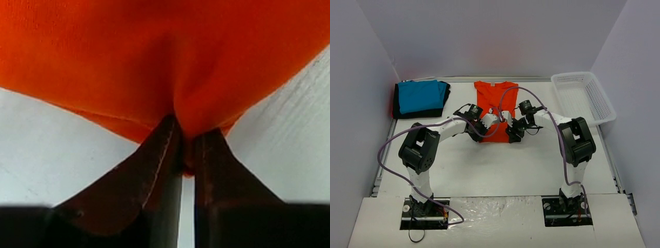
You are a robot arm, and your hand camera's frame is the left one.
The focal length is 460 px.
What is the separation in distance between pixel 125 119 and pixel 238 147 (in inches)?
1.62

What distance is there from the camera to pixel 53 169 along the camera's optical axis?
0.539 ft

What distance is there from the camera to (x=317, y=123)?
0.153 meters

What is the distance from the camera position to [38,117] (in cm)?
15.5

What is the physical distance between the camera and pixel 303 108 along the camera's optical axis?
15.0cm

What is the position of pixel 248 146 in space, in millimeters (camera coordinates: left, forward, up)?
(-29, 158, -7)

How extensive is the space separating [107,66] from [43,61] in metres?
0.019

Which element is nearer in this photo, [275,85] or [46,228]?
[46,228]

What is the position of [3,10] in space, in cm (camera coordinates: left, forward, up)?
(4.6, 13.1, 3.2)

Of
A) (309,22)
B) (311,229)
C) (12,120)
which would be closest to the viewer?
(311,229)

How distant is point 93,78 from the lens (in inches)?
5.38

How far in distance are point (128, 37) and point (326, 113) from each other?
0.233 ft

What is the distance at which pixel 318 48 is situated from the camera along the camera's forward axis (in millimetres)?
131

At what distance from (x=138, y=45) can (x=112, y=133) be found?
37mm

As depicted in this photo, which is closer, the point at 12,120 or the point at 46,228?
the point at 46,228

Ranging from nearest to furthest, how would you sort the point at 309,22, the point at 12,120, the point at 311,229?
the point at 311,229
the point at 309,22
the point at 12,120

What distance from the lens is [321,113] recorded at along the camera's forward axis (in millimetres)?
151

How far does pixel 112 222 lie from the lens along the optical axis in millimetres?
71

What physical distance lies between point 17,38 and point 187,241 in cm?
9.4

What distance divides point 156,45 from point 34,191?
0.239 feet

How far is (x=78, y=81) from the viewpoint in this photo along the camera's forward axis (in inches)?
5.43

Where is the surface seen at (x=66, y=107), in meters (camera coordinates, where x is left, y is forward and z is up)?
(0.030, 0.146, 0.005)
